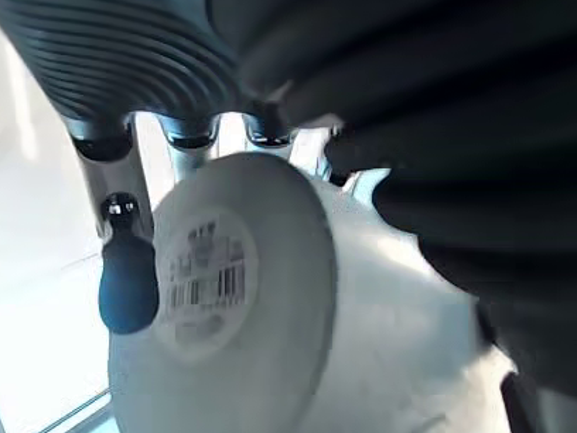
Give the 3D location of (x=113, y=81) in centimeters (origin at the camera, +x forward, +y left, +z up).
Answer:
(7.9, 3.4, 2.6)

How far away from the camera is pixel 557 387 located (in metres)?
0.08

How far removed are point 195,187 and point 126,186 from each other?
3.1cm

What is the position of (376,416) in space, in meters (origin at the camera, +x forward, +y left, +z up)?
(0.105, -0.020, -0.047)

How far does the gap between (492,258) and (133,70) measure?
6.9 cm

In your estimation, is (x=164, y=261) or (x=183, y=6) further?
(x=164, y=261)

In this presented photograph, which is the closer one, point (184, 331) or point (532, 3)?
point (532, 3)

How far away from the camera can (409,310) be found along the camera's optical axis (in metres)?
0.11

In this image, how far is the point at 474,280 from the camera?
0.07 meters

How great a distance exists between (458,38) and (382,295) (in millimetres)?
66

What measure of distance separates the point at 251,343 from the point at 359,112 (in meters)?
0.06

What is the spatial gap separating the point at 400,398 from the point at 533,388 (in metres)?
0.04

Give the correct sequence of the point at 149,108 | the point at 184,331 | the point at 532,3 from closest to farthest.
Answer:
the point at 532,3 → the point at 149,108 → the point at 184,331

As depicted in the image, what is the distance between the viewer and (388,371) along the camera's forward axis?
103 mm

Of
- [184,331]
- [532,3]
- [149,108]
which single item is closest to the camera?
[532,3]

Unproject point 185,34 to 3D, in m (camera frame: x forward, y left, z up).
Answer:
(0.068, 0.017, 0.030)

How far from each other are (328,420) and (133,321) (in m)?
0.06

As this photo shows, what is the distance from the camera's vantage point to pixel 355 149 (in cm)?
7.0

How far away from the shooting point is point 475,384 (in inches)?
4.83

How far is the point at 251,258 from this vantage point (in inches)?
4.59

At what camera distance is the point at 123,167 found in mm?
109

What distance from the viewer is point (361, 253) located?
0.10 meters

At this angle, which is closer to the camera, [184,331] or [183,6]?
[183,6]
